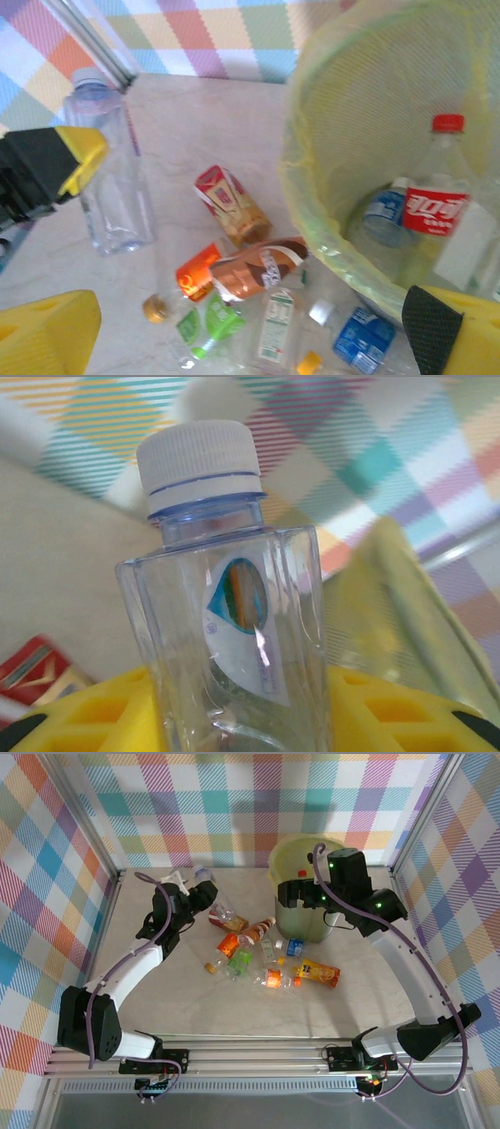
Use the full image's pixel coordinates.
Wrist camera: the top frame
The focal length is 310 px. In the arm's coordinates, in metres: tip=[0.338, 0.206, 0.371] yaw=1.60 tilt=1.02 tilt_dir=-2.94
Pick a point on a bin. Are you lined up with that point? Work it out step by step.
Bin: pixel (312, 227)
Going straight down, the gripper lands at: (328, 355)
Gap right in the image: about 0.017 m (as if seen from straight overhead; perspective puts the point's pixel left of the landing spot)
Gap up in the image: about 0.057 m
Image right, in the arm's axes = (cos(yaw), sin(yaw)) = (cos(1.60), sin(1.60)) = (-0.029, 1.000)
Image up, in the arm's axes = (-sin(yaw), cos(yaw)) = (-1.000, -0.029)
Move = gap right * image right + gap up * image up = 0.017 * (-0.029, 1.000) + 0.057 * (-1.000, -0.029) = (-0.057, 0.015) m
New position = tip + move = (0.338, 0.206) + (-0.057, 0.015) = (0.281, 0.221) m
Distance to move = sqrt((-0.057)^2 + 0.015^2) = 0.059 m
Lined up (within 0.02 m)? 0.059 >= 0.02, so no
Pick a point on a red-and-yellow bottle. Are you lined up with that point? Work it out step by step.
Red-and-yellow bottle: pixel (230, 204)
Going straight down, the gripper lands at: (328, 355)
Gap right in the image: about -0.112 m
Gap up in the image: about 0.201 m
Image right, in the arm's axes = (cos(yaw), sin(yaw)) = (cos(1.60), sin(1.60)) = (-0.029, 1.000)
Image up, in the arm's axes = (-sin(yaw), cos(yaw)) = (-1.000, -0.029)
Move = gap right * image right + gap up * image up = -0.112 * (-0.029, 1.000) + 0.201 * (-1.000, -0.029) = (-0.198, -0.118) m
New position = tip + move = (0.338, 0.206) + (-0.198, -0.118) = (0.140, 0.088) m
Distance to move = sqrt((-0.198)^2 + (-0.118)^2) = 0.230 m
Lined up (within 0.02 m)? 0.230 >= 0.02, so no
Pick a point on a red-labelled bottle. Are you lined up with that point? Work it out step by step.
Red-labelled bottle: pixel (433, 212)
Going straight down, the gripper lands at: (328, 355)
Gap right in the image: about 0.133 m
Gap up in the image: about 0.124 m
Image right, in the arm's axes = (cos(yaw), sin(yaw)) = (cos(1.60), sin(1.60)) = (-0.029, 1.000)
Image up, in the arm's axes = (-sin(yaw), cos(yaw)) = (-1.000, -0.029)
Move = gap right * image right + gap up * image up = 0.133 * (-0.029, 1.000) + 0.124 * (-1.000, -0.029) = (-0.128, 0.129) m
New position = tip + move = (0.338, 0.206) + (-0.128, 0.129) = (0.210, 0.335) m
Distance to move = sqrt((-0.128)^2 + 0.129^2) = 0.182 m
Lined up (within 0.02 m)? 0.182 >= 0.02, so no
